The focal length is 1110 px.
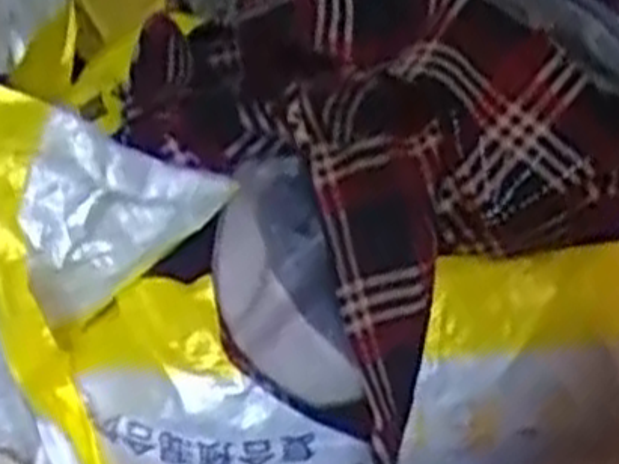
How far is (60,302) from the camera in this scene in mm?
523

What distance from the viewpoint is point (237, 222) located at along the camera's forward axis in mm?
504

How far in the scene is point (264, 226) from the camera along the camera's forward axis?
1.647 feet

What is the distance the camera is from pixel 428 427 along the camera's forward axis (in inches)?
20.54

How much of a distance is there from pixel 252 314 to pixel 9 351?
0.107 m

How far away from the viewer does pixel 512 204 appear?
1.608ft

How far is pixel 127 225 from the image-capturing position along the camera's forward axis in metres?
0.494

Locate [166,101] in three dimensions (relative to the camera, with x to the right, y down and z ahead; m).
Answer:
(-0.068, -0.062, 0.525)

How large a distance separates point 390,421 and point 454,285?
0.072 meters

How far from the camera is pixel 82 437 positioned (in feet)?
1.842

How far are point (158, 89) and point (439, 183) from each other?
5.46 inches

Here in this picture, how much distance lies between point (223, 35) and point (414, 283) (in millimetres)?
184

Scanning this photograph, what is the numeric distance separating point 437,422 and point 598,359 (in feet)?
0.280

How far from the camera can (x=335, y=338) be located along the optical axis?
503 millimetres

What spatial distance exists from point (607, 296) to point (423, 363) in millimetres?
100

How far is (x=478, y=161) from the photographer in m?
0.494

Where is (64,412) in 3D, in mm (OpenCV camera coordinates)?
(-122, 89, 552)

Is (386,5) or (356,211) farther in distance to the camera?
(386,5)

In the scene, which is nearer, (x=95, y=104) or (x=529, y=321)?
(x=529, y=321)

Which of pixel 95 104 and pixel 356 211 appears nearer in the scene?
pixel 356 211

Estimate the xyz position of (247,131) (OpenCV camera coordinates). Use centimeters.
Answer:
(-2.9, -4.8, 52.9)
